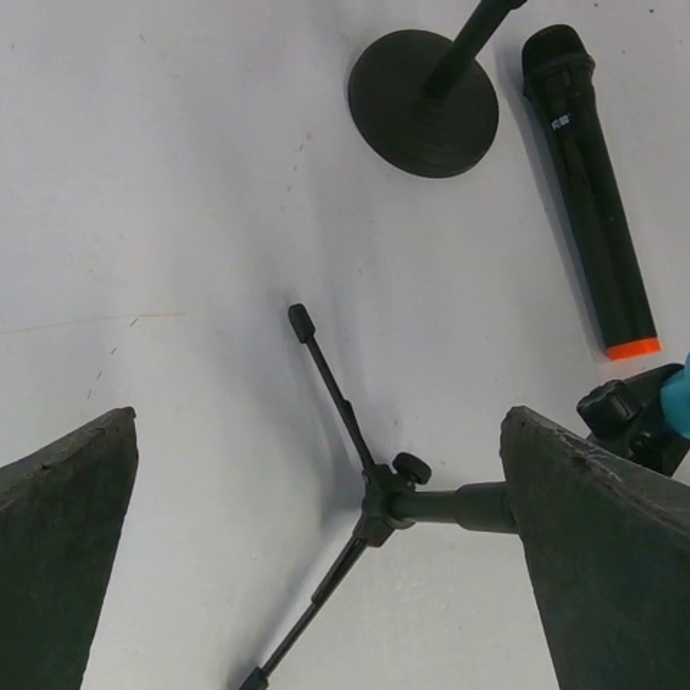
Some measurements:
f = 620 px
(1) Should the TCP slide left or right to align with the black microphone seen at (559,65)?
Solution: right
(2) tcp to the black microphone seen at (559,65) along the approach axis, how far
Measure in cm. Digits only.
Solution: 34.3
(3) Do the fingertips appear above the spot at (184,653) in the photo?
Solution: yes
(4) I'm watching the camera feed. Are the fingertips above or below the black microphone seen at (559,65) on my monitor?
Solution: below
